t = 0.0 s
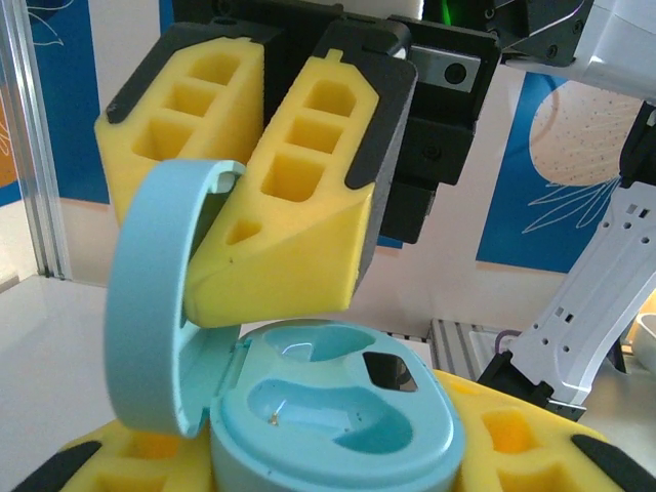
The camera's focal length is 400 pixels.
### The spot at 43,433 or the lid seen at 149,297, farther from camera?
the spot at 43,433

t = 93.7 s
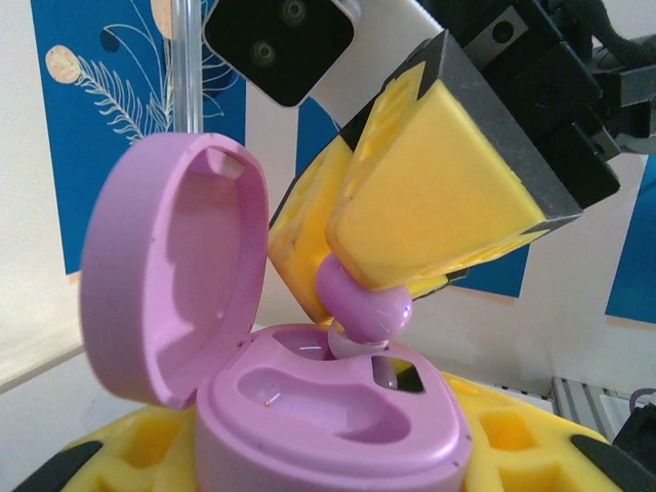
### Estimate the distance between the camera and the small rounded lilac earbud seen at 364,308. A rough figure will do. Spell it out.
seventy-five millimetres

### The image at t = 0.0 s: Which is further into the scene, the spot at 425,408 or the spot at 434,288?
the spot at 434,288

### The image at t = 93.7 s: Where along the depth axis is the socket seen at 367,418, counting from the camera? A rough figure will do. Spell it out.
seventy millimetres

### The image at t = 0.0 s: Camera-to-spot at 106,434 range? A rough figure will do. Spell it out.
sixty-seven millimetres

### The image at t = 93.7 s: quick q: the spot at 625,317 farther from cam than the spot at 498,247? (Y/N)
Y

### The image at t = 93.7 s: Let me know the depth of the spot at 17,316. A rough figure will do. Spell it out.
five hundred sixty-two millimetres

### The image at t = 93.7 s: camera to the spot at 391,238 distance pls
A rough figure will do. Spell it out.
seventy-two millimetres

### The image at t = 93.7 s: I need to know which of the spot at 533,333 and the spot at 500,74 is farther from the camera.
the spot at 533,333

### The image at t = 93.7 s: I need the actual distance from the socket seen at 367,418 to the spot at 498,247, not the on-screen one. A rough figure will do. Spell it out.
forty-one millimetres

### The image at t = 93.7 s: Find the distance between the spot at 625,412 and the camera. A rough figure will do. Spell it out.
five hundred eighty-five millimetres

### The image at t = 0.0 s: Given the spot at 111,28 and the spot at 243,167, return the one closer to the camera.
the spot at 243,167

